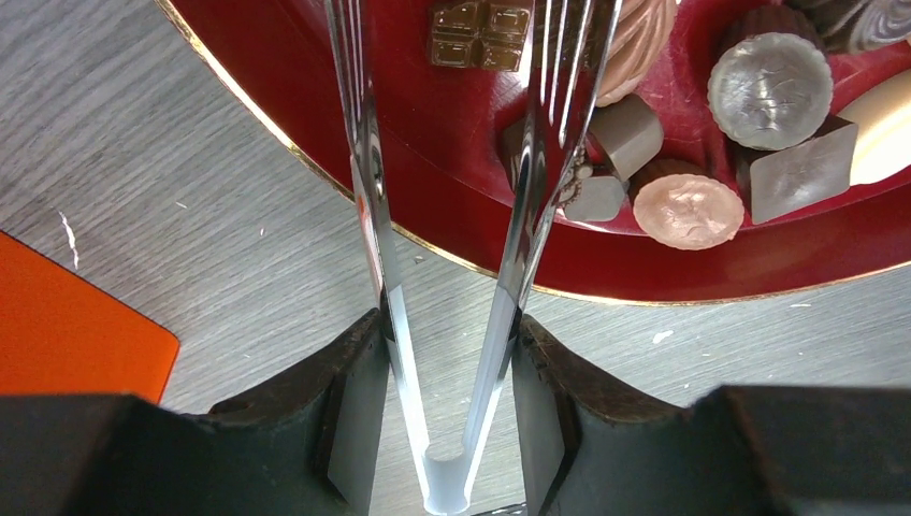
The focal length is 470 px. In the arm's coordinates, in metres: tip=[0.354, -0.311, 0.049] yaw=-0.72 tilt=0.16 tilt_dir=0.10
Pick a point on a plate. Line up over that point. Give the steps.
Plate: at (447, 108)
Going straight down, the gripper lands at: (439, 254)
Error right in the picture ≈ 0.002 m
Error up in the picture ≈ 0.059 m
Picture right, in the arm's axes = (cos(yaw), sin(yaw)) = (cos(-0.72), sin(-0.72)) = (0.752, -0.659)
Picture up, in the arm's axes = (-sin(yaw), cos(yaw)) = (0.659, 0.752)
Move = error right × picture right + error up × picture up = 0.002 × (0.752, -0.659) + 0.059 × (0.659, 0.752) = (0.040, 0.043) m
Target = tip + move = (0.354, -0.311) + (0.040, 0.043) = (0.394, -0.268) m
Length of the move = √(0.040² + 0.043²) = 0.059 m
Already lined up (within 0.02 m)? 0.059 ≥ 0.02, so no
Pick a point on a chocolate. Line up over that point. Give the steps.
Chocolate: at (769, 81)
Going straight down, the gripper lands at: (439, 254)
Error right in the picture ≈ 0.078 m
Error up in the picture ≈ 0.071 m
Picture right, in the arm's axes = (cos(yaw), sin(yaw)) = (cos(-0.72), sin(-0.72)) = (0.752, -0.659)
Picture up, in the arm's axes = (-sin(yaw), cos(yaw)) = (0.659, 0.752)
Move = error right × picture right + error up × picture up = 0.078 × (0.752, -0.659) + 0.071 × (0.659, 0.752) = (0.105, 0.002) m
Target = tip + move = (0.354, -0.311) + (0.105, 0.002) = (0.459, -0.309) m
Length of the move = √(0.105² + 0.002²) = 0.105 m
Already lined up (within 0.02 m)? 0.105 ≥ 0.02, so no
